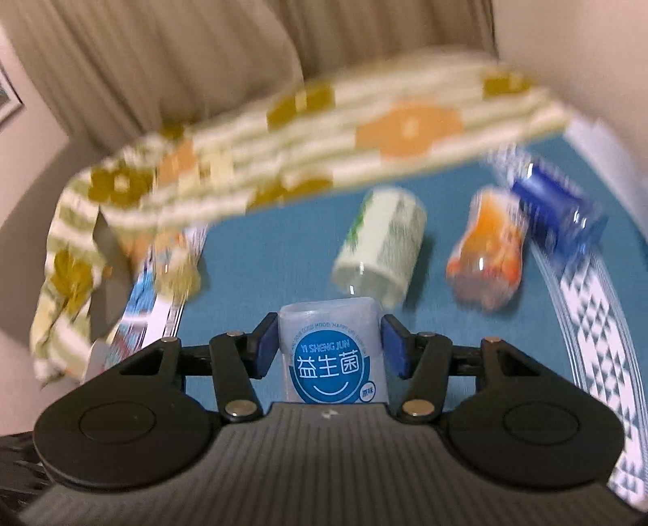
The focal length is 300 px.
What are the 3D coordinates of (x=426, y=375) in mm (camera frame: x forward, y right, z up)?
(70, 25, -32)

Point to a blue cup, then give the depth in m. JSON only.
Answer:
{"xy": [557, 211], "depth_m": 0.191}

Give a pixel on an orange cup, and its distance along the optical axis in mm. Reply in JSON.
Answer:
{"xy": [488, 259], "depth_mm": 190}

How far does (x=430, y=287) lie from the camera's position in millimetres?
255

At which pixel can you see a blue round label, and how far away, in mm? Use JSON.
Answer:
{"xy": [330, 356], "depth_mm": 119}

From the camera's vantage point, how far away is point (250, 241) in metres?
0.376

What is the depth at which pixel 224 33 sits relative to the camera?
98.3 cm

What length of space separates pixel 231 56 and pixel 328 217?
117.3cm

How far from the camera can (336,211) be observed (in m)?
0.358

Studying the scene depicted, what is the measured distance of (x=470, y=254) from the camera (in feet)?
0.659

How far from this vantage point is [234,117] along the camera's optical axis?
1.127 metres

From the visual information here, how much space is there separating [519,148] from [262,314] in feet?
1.260

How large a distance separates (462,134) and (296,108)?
23.44 inches

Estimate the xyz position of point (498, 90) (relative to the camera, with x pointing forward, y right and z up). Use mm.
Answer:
(703, 509, 483)

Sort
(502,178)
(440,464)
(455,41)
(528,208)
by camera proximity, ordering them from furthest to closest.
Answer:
1. (455,41)
2. (502,178)
3. (528,208)
4. (440,464)

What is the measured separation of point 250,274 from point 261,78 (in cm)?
117.0

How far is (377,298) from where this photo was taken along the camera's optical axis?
23.0 cm

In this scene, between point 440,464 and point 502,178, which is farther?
point 502,178

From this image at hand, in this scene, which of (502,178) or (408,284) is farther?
(502,178)

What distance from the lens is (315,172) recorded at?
0.740m
